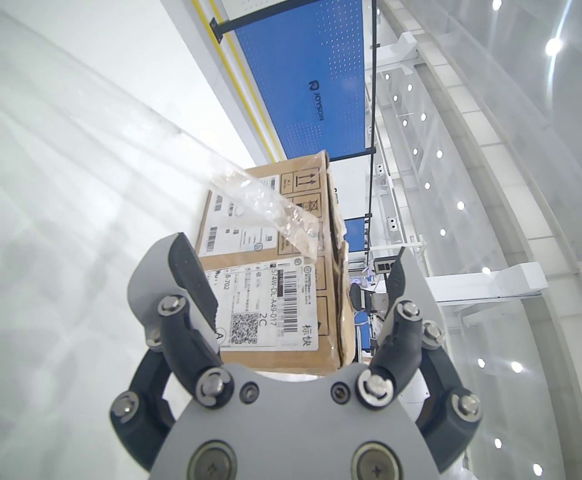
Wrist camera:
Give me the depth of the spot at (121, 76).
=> About 0.6 feet from the camera.
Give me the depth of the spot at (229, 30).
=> About 5.1 feet from the camera.
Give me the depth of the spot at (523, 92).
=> About 19.7 feet from the camera.
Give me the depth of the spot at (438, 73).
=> About 28.8 feet from the camera.
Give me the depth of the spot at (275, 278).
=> About 0.7 feet from the camera.
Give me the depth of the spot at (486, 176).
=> About 24.2 feet from the camera.
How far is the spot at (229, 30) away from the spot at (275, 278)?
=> Just about 7.0 feet.
